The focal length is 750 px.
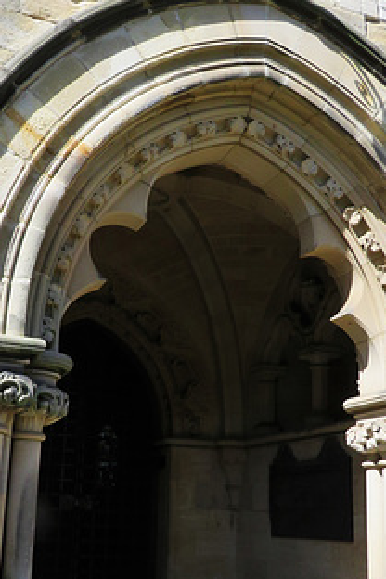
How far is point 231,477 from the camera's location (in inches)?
286

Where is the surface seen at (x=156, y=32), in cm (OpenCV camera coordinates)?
(-21, -143, 432)

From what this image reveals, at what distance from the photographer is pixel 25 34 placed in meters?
3.99

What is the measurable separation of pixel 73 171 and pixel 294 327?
144 inches

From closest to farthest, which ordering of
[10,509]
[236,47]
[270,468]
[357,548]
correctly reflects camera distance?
[10,509]
[236,47]
[357,548]
[270,468]

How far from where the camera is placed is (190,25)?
4.43 metres

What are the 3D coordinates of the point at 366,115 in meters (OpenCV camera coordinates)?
(1.06, -1.05, 4.74)

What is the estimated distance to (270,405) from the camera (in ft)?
23.7

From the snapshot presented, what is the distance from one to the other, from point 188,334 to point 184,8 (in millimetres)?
3753

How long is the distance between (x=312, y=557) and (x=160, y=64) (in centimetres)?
407

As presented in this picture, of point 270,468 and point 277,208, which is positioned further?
point 270,468

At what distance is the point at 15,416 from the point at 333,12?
3.22 m

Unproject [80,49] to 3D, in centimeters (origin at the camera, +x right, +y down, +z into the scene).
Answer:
(-60, -127, 409)

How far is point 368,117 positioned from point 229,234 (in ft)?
8.61

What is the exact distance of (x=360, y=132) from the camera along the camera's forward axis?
471 centimetres

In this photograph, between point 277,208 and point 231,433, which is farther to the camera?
point 231,433

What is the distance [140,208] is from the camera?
4413 millimetres

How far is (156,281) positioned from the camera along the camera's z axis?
7.57 metres

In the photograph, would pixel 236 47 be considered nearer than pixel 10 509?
No

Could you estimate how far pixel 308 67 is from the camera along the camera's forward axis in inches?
184

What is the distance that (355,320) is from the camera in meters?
4.77

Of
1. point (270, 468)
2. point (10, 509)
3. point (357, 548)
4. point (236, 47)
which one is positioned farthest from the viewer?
point (270, 468)

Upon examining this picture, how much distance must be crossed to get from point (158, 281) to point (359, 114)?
3284mm
